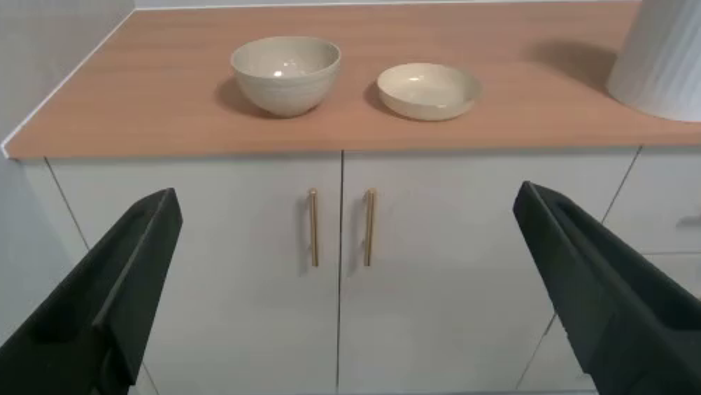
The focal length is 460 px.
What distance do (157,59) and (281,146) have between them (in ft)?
1.149

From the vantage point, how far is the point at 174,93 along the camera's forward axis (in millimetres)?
634

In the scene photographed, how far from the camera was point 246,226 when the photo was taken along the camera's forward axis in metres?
0.644

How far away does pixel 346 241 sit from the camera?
686 millimetres

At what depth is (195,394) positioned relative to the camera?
36.95 inches

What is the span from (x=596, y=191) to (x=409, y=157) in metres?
0.280

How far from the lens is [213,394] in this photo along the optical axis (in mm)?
943

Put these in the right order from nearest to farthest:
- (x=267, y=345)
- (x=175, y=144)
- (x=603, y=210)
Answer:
1. (x=175, y=144)
2. (x=603, y=210)
3. (x=267, y=345)

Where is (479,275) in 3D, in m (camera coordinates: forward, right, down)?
(0.750, 0.207, 0.127)

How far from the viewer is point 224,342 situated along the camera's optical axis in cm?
81.3

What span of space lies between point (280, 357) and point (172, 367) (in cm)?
21.2

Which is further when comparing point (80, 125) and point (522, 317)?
point (522, 317)

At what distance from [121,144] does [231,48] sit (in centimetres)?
33.9

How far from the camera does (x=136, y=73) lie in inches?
27.04

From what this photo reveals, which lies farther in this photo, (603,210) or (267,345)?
(267,345)

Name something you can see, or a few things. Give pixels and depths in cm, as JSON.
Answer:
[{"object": "cabinets", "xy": [430, 286], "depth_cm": 76.0}]

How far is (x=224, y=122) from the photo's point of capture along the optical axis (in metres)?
0.570

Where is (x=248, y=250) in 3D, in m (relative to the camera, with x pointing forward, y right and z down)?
(0.675, -0.156, 0.079)
